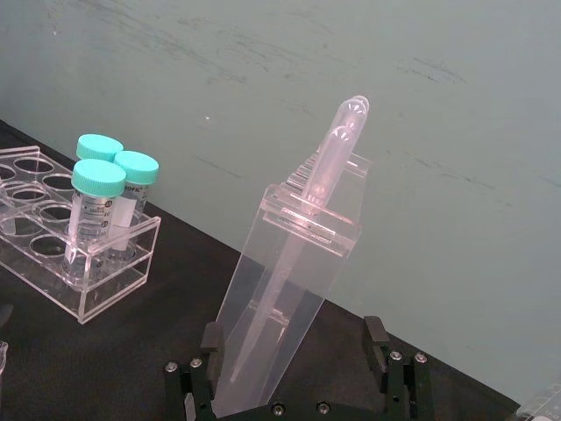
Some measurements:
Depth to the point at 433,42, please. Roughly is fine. 20 inches
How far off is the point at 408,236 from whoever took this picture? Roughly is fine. 25 inches
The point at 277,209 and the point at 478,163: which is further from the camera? the point at 478,163
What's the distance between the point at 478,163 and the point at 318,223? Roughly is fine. 20 inches
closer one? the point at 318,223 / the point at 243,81 the point at 318,223
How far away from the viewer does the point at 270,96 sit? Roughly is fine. 25 inches
